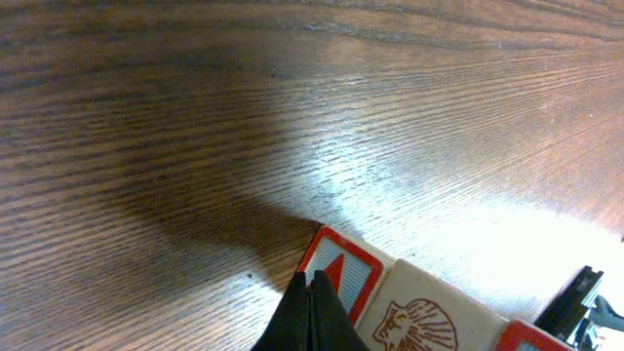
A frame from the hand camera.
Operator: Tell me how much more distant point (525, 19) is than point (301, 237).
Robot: ~52 millimeters
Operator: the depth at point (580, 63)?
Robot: ~226 millimeters
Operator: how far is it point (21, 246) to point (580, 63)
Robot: ~315 millimeters
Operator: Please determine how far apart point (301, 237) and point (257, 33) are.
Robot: ~67 millimeters
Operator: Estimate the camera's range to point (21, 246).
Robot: ~65 millimeters
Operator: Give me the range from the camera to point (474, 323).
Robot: ~79 millimeters
